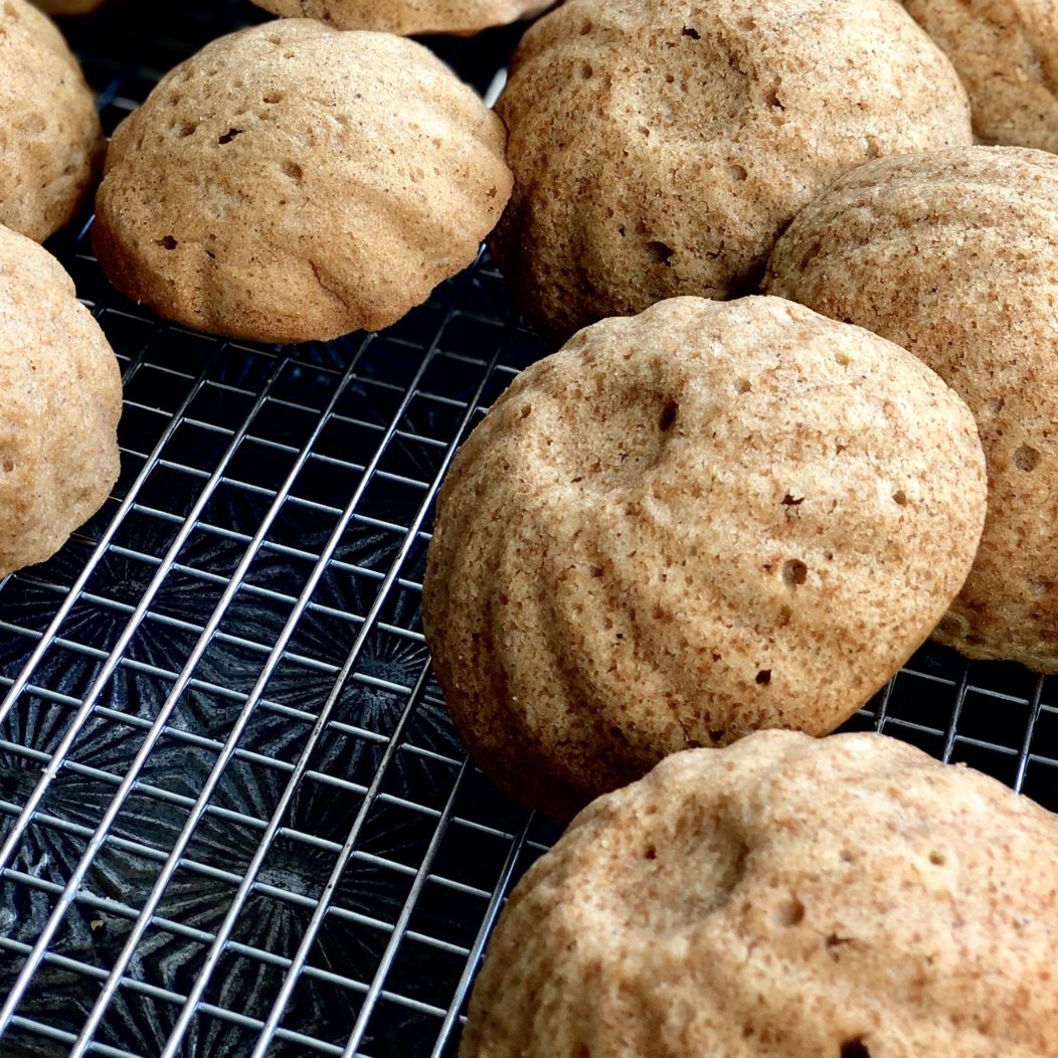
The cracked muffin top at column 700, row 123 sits 16 inches from the camera.
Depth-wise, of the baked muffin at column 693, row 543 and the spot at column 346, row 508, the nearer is the baked muffin at column 693, row 543.
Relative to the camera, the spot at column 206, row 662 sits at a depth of 16 inches.
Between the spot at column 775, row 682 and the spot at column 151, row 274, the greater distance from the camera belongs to the spot at column 151, row 274.
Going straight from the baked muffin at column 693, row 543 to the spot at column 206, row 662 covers 3 inches.
